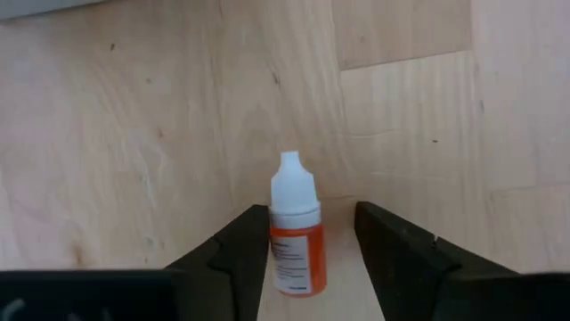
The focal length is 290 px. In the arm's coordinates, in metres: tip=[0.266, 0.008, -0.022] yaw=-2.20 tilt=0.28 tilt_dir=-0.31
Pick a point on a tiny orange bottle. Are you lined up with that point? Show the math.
Tiny orange bottle: at (296, 242)
Spot straight below the gripper: (314, 210)
Gap right in the image ≈ -0.005 m
Gap up in the image ≈ -0.005 m
Image right, in the arm's axes = (cos(yaw), sin(yaw)) = (cos(-2.20), sin(-2.20)) = (-0.589, -0.808)
Image up, in the arm's axes = (-sin(yaw), cos(yaw)) = (0.808, -0.589)
Move = gap right · image right + gap up · image up = -0.005 · (-0.589, -0.808) + (-0.005) · (0.808, -0.589) = (-0.001, 0.007) m
Target = tip + move = (0.266, 0.008) + (-0.001, 0.007) = (0.265, 0.015) m
Distance to move = √((-0.001)² + 0.007²) = 0.007 m
Lined up (within 0.02 m)? 0.007 < 0.02, so yes
